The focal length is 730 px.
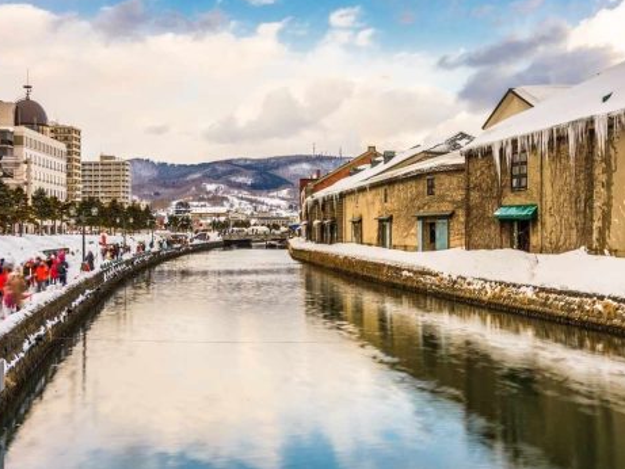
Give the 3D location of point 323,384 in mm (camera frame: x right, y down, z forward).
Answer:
(279, 3795, 18560)

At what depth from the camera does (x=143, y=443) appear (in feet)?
44.5

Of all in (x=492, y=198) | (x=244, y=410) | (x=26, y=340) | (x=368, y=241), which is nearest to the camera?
(x=244, y=410)

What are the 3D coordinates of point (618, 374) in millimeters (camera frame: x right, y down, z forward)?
(7946, 3637, 18835)

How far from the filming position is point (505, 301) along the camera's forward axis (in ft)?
105

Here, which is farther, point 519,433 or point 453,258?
point 453,258

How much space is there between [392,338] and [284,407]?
34.3 ft

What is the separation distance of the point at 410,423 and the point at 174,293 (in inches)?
1274

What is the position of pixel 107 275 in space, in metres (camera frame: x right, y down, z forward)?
(-12.90, 2.61, 46.60)

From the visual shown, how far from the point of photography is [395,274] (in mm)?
45216

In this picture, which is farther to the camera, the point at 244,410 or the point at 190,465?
the point at 244,410

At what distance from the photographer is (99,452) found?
514 inches

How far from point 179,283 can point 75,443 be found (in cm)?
3961

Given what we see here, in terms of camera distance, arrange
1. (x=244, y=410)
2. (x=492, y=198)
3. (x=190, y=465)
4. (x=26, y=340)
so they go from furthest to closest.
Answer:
(x=492, y=198) → (x=26, y=340) → (x=244, y=410) → (x=190, y=465)

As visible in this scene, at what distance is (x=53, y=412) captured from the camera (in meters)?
16.0

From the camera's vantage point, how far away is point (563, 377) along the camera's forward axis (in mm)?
18772

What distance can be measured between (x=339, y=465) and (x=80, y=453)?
4.61m

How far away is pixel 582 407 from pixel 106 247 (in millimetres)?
60669

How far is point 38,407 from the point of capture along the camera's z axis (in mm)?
16524

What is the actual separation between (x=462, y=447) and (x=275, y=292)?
32.3 m

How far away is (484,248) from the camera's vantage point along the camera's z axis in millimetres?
39708

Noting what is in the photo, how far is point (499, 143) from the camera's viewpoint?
36.7m

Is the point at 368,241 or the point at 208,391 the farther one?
the point at 368,241
